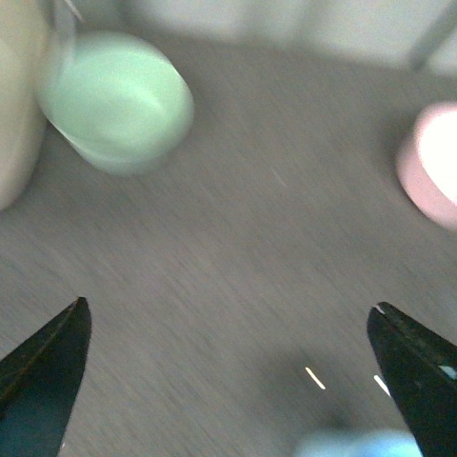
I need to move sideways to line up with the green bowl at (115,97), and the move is 80 mm to the left.
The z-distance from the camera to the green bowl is 350 mm.
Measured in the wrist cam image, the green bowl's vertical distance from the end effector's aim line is 3 mm up.
